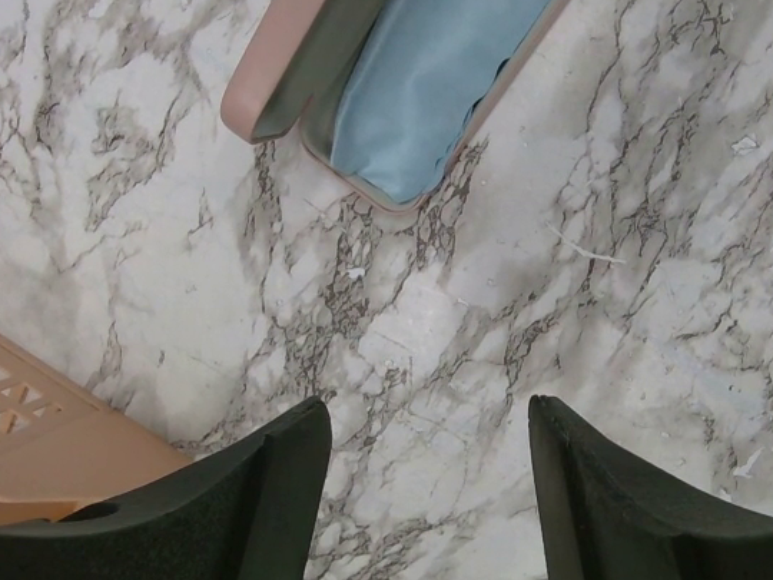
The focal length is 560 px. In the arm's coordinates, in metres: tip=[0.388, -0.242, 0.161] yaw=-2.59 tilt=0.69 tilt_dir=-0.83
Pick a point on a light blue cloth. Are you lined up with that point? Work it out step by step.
Light blue cloth: pixel (440, 43)
Spot straight below the gripper: (481, 320)
Offset right in the picture ~ -0.019 m
Offset up in the picture ~ 0.129 m
Picture right, in the arm's axes = (cos(yaw), sin(yaw)) = (cos(-2.59), sin(-2.59)) = (-0.852, -0.524)
Picture up, in the arm's axes = (-sin(yaw), cos(yaw)) = (0.524, -0.852)
Move = offset right * picture right + offset up * picture up = -0.019 * (-0.852, -0.524) + 0.129 * (0.524, -0.852) = (0.084, -0.100) m
New position = tip + move = (0.388, -0.242) + (0.084, -0.100) = (0.472, -0.342) m
Distance to move = sqrt(0.084**2 + (-0.100)**2) = 0.131 m
Lined up (within 0.02 m)? 0.131 >= 0.02, so no
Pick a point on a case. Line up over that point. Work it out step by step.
Case: pixel (294, 72)
Spot straight below the gripper: (481, 320)
Offset right in the picture ~ -0.061 m
Offset up in the picture ~ 0.102 m
Picture right, in the arm's axes = (cos(yaw), sin(yaw)) = (cos(-2.59), sin(-2.59)) = (-0.852, -0.524)
Picture up, in the arm's axes = (-sin(yaw), cos(yaw)) = (0.524, -0.852)
Move = offset right * picture right + offset up * picture up = -0.061 * (-0.852, -0.524) + 0.102 * (0.524, -0.852) = (0.105, -0.055) m
New position = tip + move = (0.388, -0.242) + (0.105, -0.055) = (0.493, -0.297) m
Distance to move = sqrt(0.105**2 + (-0.055)**2) = 0.119 m
Lined up before moving (within 0.02 m)? 0.119 >= 0.02, so no
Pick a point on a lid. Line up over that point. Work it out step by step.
Lid: pixel (312, 29)
Spot straight below the gripper: (481, 320)
Offset right in the picture ~ -0.050 m
Offset up in the picture ~ 0.113 m
Picture right, in the arm's axes = (cos(yaw), sin(yaw)) = (cos(-2.59), sin(-2.59)) = (-0.852, -0.524)
Picture up, in the arm's axes = (-sin(yaw), cos(yaw)) = (0.524, -0.852)
Move = offset right * picture right + offset up * picture up = -0.050 * (-0.852, -0.524) + 0.113 * (0.524, -0.852) = (0.102, -0.070) m
New position = tip + move = (0.388, -0.242) + (0.102, -0.070) = (0.490, -0.312) m
Distance to move = sqrt(0.102**2 + (-0.070)**2) = 0.124 m
Lined up before moving (within 0.02 m)? 0.124 >= 0.02, so no
